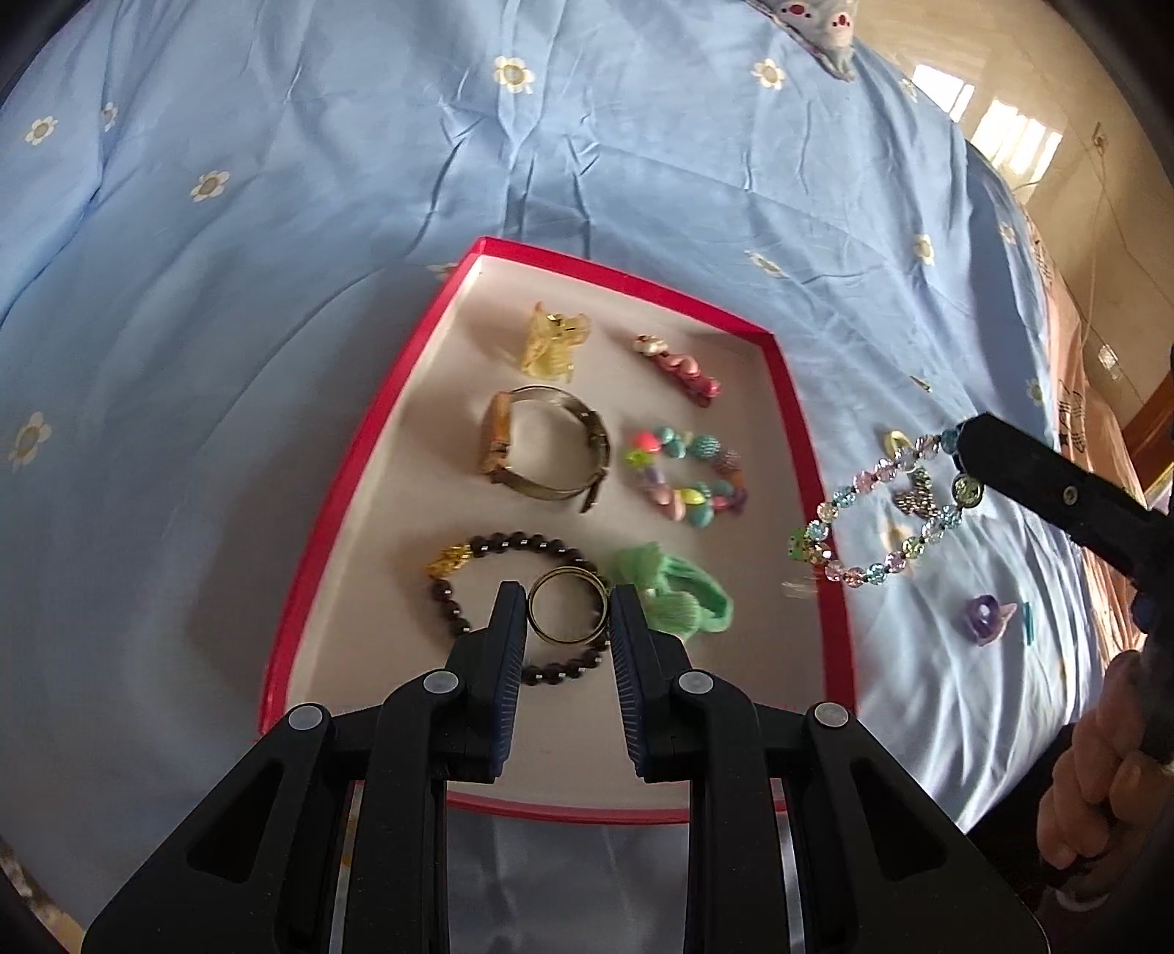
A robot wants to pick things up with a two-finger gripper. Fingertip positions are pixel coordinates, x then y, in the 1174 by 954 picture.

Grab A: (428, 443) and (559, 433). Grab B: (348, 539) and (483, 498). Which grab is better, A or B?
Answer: A

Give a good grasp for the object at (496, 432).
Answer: [[436, 469], [554, 432]]

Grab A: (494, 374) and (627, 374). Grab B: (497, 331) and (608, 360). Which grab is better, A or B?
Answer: B

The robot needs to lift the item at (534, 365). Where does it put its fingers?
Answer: [[505, 335], [598, 363]]

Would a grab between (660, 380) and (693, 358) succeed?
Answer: Yes

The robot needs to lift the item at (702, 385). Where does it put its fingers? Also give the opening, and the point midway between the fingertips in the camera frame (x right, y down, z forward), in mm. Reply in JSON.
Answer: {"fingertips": [[657, 386], [697, 354]], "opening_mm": 52, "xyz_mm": [68, -69, 262]}

